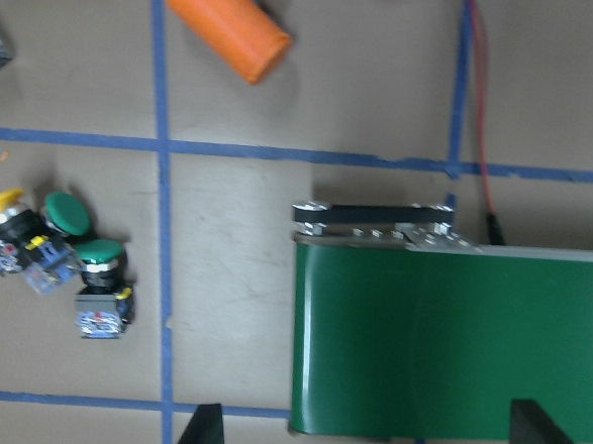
Input: What side-to-side motion aligns the claw with the green button located at (68, 214) (inches)? Count right as positive.
Output: -8.3
Input: The orange plastic cylinder is the target. How far do I shift sideways and vertically to align (inches)? Positive means right and up.
Output: (-2.9, +7.3)
Input: Based on the wrist camera, what up or down move of the end effector aligns it with the green button located at (68, 214) (inches)? Count up as positive.
Output: +2.3
Input: How far does the arm still need to advance before the fingertips are even with the orange plastic cylinder (inches)?
Output: 7.1
